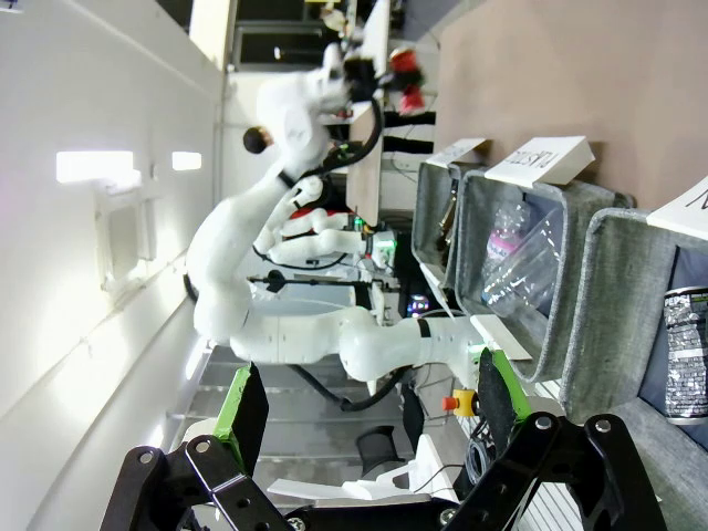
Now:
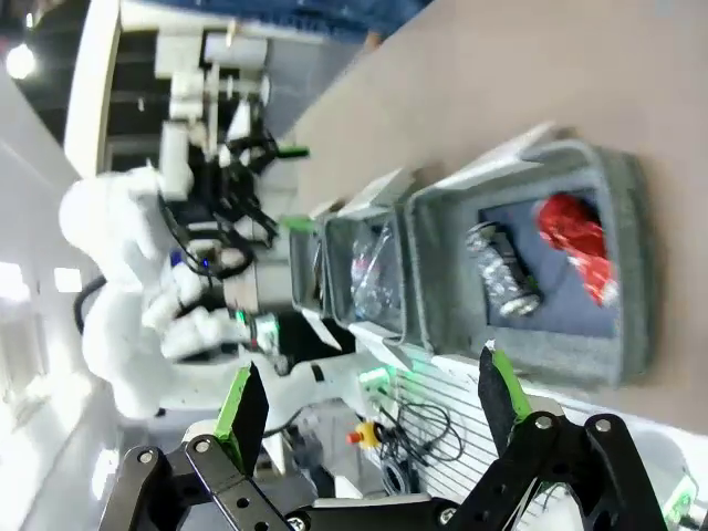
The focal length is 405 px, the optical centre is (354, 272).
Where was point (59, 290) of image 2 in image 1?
[175, 171]
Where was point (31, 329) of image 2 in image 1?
[141, 214]
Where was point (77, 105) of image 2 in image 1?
out of view
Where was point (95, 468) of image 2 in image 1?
[190, 349]
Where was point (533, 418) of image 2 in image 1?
on the gripper
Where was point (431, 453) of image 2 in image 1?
hidden
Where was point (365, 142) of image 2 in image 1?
[528, 80]
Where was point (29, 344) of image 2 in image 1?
[136, 229]
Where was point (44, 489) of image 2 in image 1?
[132, 371]
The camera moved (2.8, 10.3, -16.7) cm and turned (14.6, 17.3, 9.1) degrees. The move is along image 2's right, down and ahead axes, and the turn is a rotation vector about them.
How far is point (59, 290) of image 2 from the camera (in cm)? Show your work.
Match in image 1: (175, 171)
Lens distortion: too large to triangulate
Depth by eye ≈ 325.1 cm
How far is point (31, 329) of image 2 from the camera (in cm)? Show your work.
Match in image 1: (141, 214)
Lens distortion: too large to triangulate
Depth by eye ≈ 247.6 cm
